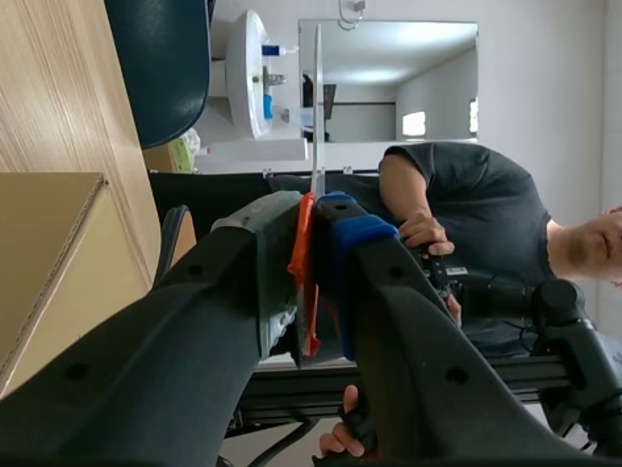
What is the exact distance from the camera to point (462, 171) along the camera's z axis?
1017mm

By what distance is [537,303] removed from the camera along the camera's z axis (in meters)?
0.992

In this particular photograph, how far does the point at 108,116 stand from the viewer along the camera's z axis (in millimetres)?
476

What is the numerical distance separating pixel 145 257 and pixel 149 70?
0.201 m

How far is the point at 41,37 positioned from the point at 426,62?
2586mm

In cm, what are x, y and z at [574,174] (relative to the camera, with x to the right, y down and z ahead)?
(137.0, -30.6, 254.7)

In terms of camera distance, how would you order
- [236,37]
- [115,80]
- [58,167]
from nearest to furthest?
[58,167] → [115,80] → [236,37]

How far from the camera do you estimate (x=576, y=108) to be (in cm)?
249.3

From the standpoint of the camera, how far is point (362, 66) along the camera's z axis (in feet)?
8.852

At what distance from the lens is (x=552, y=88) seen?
2481 millimetres

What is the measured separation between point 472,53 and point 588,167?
0.851 m

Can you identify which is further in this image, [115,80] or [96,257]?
[115,80]

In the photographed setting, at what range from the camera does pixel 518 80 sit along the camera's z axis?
2.481 meters

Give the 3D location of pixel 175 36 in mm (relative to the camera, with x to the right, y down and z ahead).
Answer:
(-143, -209, 545)

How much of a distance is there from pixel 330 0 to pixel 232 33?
58.5cm

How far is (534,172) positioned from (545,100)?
0.375m

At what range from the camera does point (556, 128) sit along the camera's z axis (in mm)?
2513

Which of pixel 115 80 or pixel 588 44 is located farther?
pixel 588 44

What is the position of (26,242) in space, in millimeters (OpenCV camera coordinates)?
(-84, 2, 162)

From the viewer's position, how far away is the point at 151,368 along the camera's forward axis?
6.9 centimetres

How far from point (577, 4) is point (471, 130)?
0.833 metres

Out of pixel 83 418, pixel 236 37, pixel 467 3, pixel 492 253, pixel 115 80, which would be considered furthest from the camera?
pixel 467 3

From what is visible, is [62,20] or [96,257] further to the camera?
[62,20]
